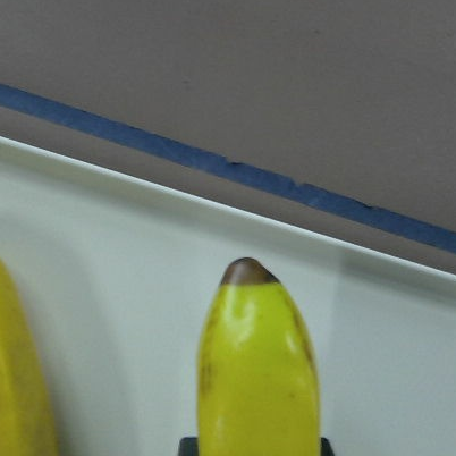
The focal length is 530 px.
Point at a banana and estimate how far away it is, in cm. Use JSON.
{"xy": [256, 365], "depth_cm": 13.3}
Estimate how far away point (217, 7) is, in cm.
25.5
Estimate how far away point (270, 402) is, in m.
0.13
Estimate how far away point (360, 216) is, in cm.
23.7
